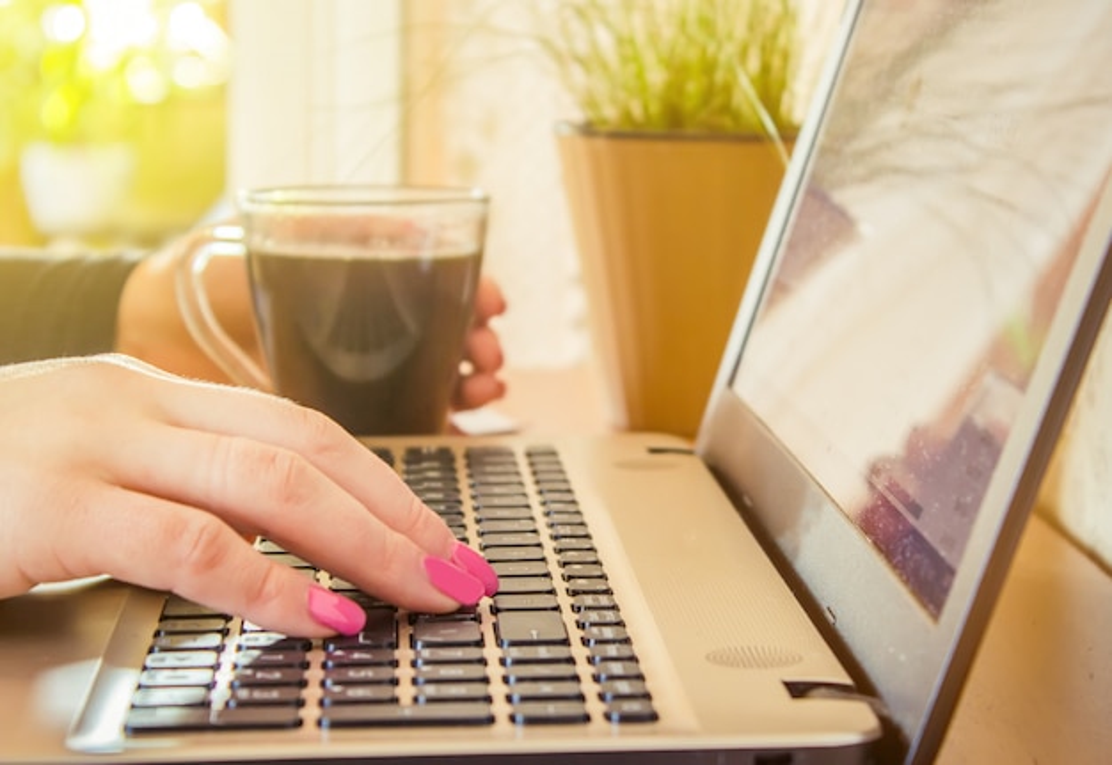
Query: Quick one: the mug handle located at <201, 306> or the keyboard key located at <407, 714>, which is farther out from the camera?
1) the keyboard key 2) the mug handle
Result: 2)
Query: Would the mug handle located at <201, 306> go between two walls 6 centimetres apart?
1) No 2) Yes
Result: 2)
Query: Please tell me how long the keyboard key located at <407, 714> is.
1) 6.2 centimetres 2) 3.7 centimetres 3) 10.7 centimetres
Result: 2)
